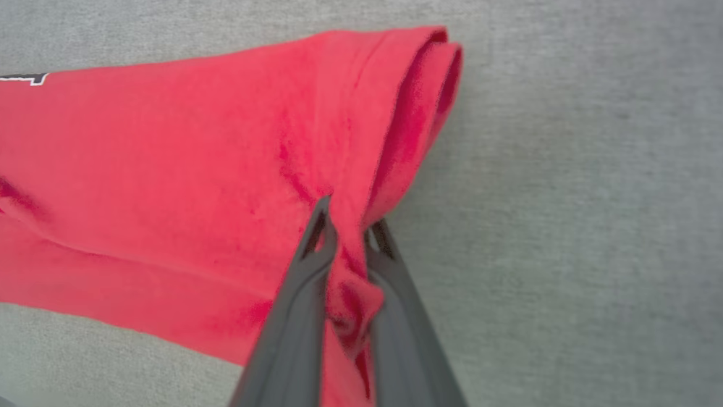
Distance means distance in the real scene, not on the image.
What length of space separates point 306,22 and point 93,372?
9.53 inches

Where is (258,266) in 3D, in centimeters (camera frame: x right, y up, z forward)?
(-4.7, -2.8, 16.0)

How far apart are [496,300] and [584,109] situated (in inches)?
3.05

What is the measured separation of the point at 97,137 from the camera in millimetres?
182

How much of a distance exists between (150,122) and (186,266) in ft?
0.248

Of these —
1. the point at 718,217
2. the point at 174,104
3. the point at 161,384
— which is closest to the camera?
the point at 718,217

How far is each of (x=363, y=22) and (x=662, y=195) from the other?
13.0cm

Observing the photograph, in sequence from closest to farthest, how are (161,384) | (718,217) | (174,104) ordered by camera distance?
(718,217) < (174,104) < (161,384)

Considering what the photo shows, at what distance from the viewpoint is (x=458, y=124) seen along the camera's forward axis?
0.141 metres

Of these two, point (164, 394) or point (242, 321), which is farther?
point (164, 394)

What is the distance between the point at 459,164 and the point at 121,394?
23.4 centimetres

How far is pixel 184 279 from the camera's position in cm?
18.0

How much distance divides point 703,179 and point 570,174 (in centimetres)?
4.1

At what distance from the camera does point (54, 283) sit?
205 mm

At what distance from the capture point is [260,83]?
15.3 centimetres

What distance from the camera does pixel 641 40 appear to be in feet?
0.409

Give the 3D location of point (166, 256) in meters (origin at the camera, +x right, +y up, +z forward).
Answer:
(-0.099, -0.027, 0.176)

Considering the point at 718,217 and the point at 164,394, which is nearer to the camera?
the point at 718,217

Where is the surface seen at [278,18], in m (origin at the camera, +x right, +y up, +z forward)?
(-0.039, 0.087, 0.161)

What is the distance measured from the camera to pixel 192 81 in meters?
0.166

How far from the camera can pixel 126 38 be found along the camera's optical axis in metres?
0.187

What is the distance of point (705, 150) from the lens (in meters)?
0.121

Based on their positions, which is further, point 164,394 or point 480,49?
point 164,394
